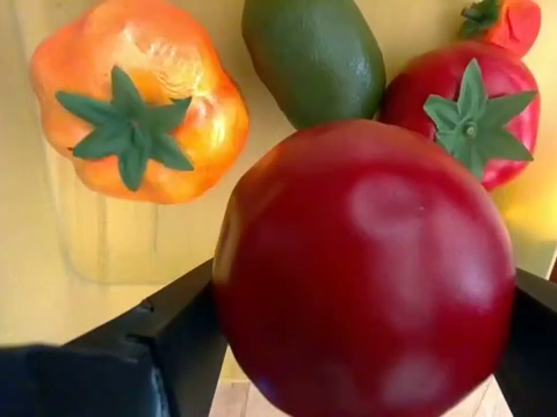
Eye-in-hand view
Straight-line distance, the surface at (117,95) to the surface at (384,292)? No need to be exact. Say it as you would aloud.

twelve centimetres

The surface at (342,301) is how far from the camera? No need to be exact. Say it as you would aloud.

seven centimetres

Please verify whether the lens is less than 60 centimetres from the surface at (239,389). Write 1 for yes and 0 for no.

1

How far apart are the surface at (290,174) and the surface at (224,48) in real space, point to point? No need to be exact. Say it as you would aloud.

thirteen centimetres

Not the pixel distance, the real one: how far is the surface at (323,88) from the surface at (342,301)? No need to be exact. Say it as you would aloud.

eleven centimetres

